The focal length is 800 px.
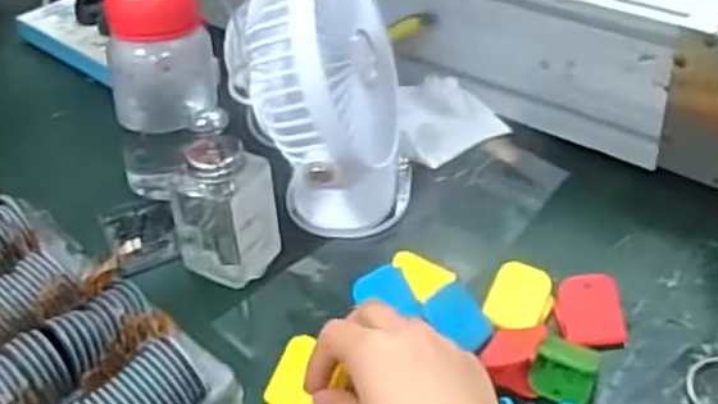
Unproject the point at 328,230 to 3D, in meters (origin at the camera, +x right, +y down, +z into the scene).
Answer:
(-0.022, 0.020, 0.588)

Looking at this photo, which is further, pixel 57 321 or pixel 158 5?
pixel 158 5

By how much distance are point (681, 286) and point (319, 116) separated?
0.865 feet

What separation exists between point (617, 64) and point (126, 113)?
36.3 cm

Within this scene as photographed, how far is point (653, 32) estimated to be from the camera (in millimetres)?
527

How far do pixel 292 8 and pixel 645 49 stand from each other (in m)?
0.246

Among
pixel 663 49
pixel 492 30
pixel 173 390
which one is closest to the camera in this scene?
pixel 173 390

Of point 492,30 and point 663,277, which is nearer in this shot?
point 663,277

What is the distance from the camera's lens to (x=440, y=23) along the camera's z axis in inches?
25.28

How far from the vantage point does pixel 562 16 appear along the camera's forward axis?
22.35 inches

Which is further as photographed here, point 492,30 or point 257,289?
point 492,30

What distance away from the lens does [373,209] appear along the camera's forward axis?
0.584m

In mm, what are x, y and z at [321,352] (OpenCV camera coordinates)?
(-20, 80, 437)

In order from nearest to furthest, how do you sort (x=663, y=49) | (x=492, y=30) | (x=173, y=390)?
(x=173, y=390) < (x=663, y=49) < (x=492, y=30)

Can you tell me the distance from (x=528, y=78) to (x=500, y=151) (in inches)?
2.50

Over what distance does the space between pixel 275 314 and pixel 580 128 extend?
0.269 metres

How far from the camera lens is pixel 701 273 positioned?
533 millimetres

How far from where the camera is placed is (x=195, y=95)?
61.3 centimetres

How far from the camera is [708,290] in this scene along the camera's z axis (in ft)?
1.717

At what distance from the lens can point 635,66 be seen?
547 millimetres

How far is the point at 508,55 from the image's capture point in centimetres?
61.5

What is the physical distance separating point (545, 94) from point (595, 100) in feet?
0.134

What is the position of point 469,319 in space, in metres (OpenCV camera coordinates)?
(0.069, 0.073, 0.504)
